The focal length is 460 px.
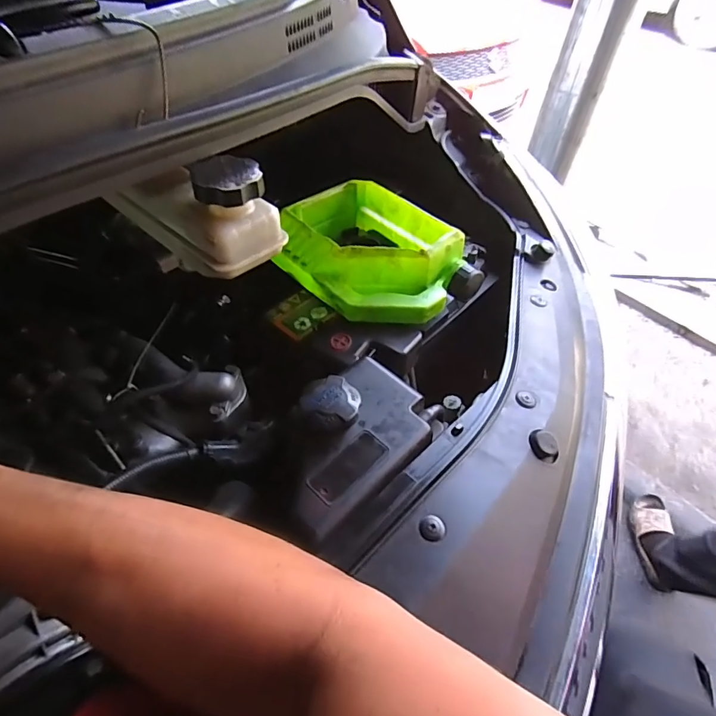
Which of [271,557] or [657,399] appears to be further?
[657,399]

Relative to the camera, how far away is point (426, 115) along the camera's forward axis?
27.14 inches

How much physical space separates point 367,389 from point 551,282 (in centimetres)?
29.2

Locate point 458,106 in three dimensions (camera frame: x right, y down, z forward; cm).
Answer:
(15.2, -37.9, 69.5)

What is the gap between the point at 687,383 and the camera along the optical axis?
1.902 meters

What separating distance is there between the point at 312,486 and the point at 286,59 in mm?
445

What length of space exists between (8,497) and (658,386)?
2204 mm

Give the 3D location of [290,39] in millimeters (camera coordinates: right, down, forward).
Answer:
(-73, -343, 496)

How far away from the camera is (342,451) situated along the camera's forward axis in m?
0.371

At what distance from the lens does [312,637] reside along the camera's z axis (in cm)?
20.6

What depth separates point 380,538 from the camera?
32.2 centimetres

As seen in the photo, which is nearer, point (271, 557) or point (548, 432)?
point (271, 557)

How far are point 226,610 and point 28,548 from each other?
0.116 m

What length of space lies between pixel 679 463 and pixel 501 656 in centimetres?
170.8

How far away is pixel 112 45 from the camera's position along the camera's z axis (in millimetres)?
365

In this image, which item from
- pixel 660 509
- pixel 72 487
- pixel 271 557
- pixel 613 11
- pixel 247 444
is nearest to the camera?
pixel 271 557

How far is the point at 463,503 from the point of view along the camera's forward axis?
34.3 cm

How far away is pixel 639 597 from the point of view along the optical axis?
138.2 cm

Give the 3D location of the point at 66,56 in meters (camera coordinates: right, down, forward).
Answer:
(-0.219, -0.226, 0.345)

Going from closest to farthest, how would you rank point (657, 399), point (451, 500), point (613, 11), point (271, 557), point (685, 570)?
point (271, 557) → point (451, 500) → point (613, 11) → point (685, 570) → point (657, 399)

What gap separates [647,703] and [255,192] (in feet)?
2.252

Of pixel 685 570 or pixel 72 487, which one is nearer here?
pixel 72 487

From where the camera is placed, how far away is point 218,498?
0.453 m
